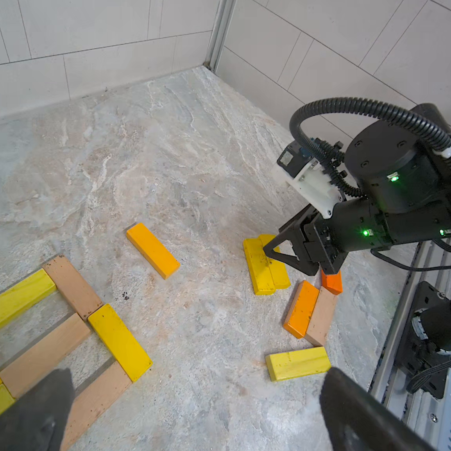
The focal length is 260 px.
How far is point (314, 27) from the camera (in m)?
0.615
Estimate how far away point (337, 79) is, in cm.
63.4
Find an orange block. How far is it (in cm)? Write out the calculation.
Position in the image: (307, 293)
Edge pixels: (292, 334), (310, 283)
Apparent size = sqrt((310 - 292)^2 + (334 - 283)^2) = 54 px
Physical size: about 8.5 cm
Distance = focal length * physical size / apparent size = 260 * 8.5 / 54 = 40.9 cm
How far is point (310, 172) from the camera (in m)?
0.294
